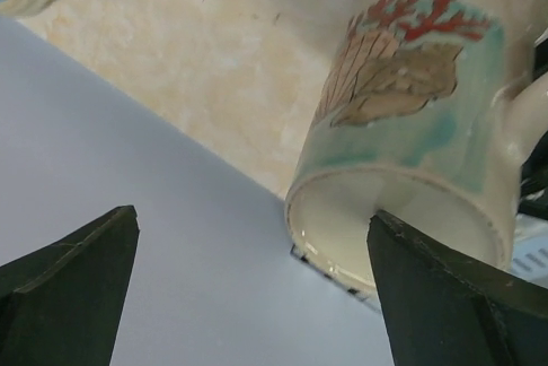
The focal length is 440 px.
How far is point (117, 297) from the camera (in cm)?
13.1
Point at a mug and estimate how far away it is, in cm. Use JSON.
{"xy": [431, 116], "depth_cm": 13.6}
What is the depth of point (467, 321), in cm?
8.0
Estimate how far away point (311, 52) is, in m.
0.268
